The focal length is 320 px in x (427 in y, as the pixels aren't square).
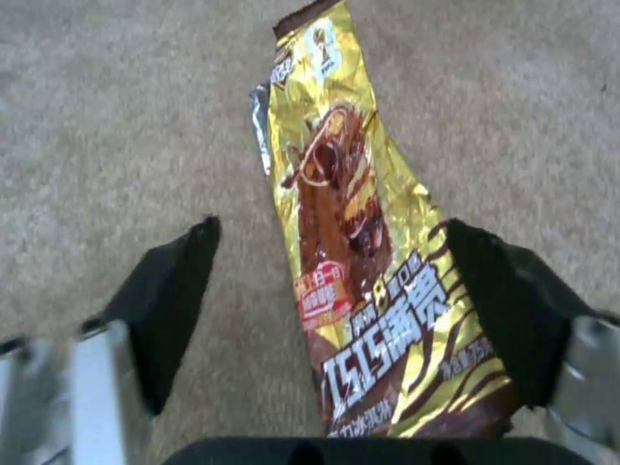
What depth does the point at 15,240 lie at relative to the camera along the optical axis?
0.512 feet

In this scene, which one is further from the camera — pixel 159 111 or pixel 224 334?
pixel 159 111

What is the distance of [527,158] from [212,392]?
212 millimetres

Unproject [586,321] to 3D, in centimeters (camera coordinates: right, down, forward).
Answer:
(6.4, 1.5, 7.3)

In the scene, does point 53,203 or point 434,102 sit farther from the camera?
point 434,102

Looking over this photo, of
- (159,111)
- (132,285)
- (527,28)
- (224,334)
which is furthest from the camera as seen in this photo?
(527,28)

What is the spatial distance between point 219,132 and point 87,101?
0.090m

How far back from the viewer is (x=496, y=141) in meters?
0.209

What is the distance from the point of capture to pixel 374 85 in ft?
0.749

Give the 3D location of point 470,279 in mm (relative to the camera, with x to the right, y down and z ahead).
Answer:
(58, 12, 115)

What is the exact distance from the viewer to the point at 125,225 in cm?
16.3

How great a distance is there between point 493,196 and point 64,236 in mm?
234

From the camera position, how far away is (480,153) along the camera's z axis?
20.3 cm

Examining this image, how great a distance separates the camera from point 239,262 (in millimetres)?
157

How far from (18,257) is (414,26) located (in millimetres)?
294

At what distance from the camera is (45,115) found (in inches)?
7.73

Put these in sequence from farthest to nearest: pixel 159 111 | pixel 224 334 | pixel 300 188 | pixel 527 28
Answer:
pixel 527 28, pixel 159 111, pixel 300 188, pixel 224 334

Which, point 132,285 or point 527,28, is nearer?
point 132,285

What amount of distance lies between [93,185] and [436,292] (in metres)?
0.181

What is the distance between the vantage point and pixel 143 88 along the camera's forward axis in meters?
0.212

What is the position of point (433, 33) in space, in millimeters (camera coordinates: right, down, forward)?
(103, -127, 265)

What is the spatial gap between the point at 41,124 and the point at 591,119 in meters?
0.367

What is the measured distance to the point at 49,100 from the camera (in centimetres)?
20.3
